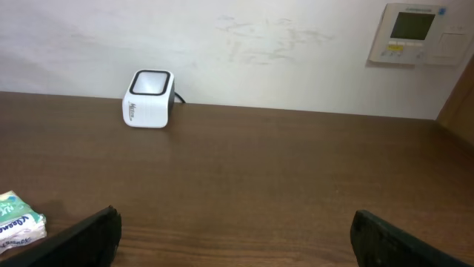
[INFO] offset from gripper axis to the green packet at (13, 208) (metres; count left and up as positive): (+0.240, -0.110)
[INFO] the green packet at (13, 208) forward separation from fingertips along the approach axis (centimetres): 12.7
